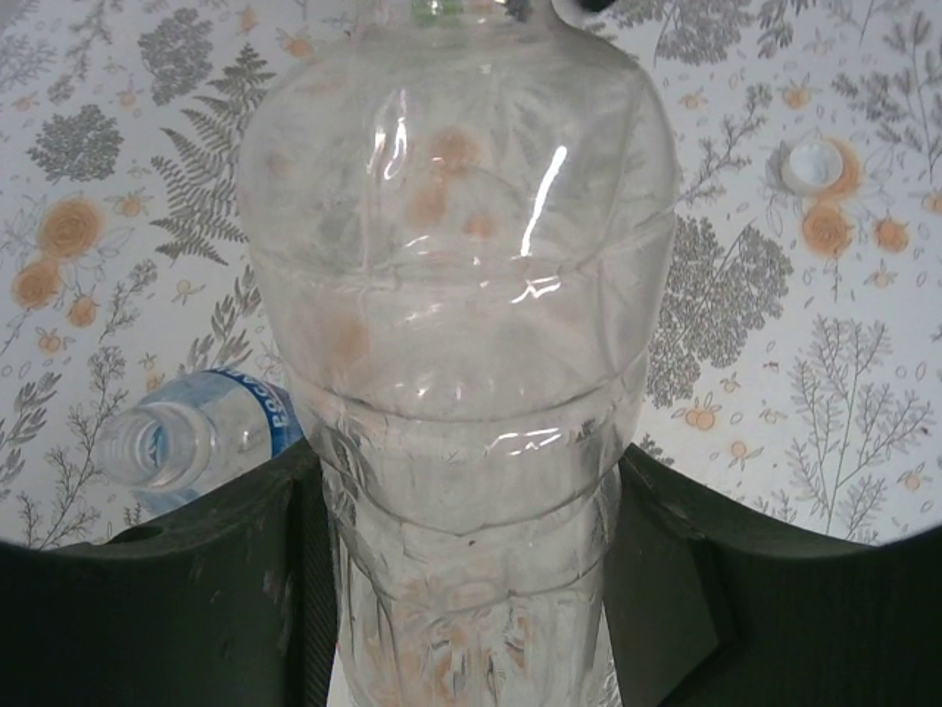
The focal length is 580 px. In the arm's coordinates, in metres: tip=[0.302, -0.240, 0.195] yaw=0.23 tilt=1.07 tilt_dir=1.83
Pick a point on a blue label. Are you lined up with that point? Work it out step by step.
Blue label: at (273, 398)
Where the gripper would land, going straight down: (494, 452)
Error right in the image ≈ -0.087 m
Error up in the image ≈ 0.017 m
Image right, in the arm's axes = (cos(yaw), sin(yaw)) = (cos(0.23), sin(0.23)) = (0.974, 0.228)
Image up, in the arm's axes = (-sin(yaw), cos(yaw)) = (-0.228, 0.974)
Move = error right × image right + error up × image up = -0.087 × (0.974, 0.228) + 0.017 × (-0.228, 0.974) = (-0.089, -0.003) m
New position = tip + move = (0.302, -0.240) + (-0.089, -0.003) = (0.213, -0.243) m
Distance to move = √((-0.089)² + (-0.003)²) = 0.089 m
Lined up (within 0.02 m)? 0.089 ≥ 0.02, so no
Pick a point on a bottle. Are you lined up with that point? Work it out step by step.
Bottle: at (211, 426)
Where the gripper would land, going straight down: (494, 452)
Error right in the image ≈ -0.099 m
Error up in the image ≈ 0.005 m
Image right, in the arm's axes = (cos(yaw), sin(yaw)) = (cos(0.23), sin(0.23)) = (0.974, 0.228)
Image up, in the arm's axes = (-sin(yaw), cos(yaw)) = (-0.228, 0.974)
Move = error right × image right + error up × image up = -0.099 × (0.974, 0.228) + 0.005 × (-0.228, 0.974) = (-0.098, -0.018) m
New position = tip + move = (0.302, -0.240) + (-0.098, -0.018) = (0.204, -0.258) m
Distance to move = √((-0.098)² + (-0.018)²) = 0.100 m
Lined up (within 0.02 m)? 0.100 ≥ 0.02, so no
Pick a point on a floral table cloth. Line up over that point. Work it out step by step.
Floral table cloth: at (797, 383)
Where the gripper would land, going straight down: (494, 452)
Error right in the image ≈ 0.176 m
Error up in the image ≈ 0.039 m
Image right, in the arm's axes = (cos(yaw), sin(yaw)) = (cos(0.23), sin(0.23)) = (0.974, 0.228)
Image up, in the arm's axes = (-sin(yaw), cos(yaw)) = (-0.228, 0.974)
Move = error right × image right + error up × image up = 0.176 × (0.974, 0.228) + 0.039 × (-0.228, 0.974) = (0.163, 0.078) m
New position = tip + move = (0.302, -0.240) + (0.163, 0.078) = (0.465, -0.162) m
Distance to move = √(0.163² + 0.078²) = 0.181 m
Lined up before the move (within 0.02 m)? 0.181 ≥ 0.02, so no
